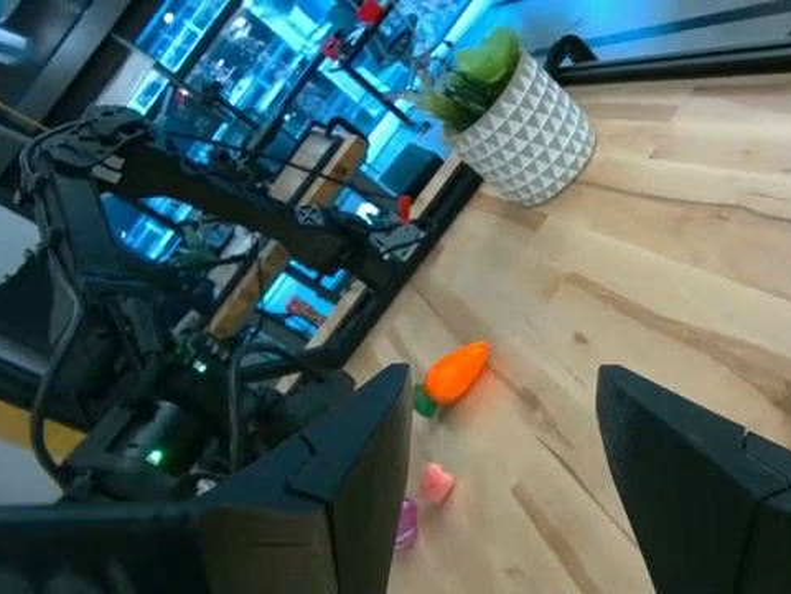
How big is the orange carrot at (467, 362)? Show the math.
Physical size ≈ 7.4 cm
Edge pixels: (430, 395), (489, 345)
Apparent size = √((489 - 430)² + (395 - 345)²) = 77 px
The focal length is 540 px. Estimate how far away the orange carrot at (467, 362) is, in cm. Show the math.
Distance from the camera = focal length × physical size / apparent size = 540 × 7.4 / 77 = 51.9 cm
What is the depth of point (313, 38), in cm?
416.4
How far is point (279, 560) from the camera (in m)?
0.04
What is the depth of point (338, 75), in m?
4.17
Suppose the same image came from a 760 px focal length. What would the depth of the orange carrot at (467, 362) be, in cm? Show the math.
Distance from the camera = focal length × physical size / apparent size = 760 × 7.4 / 77 = 73.0 cm
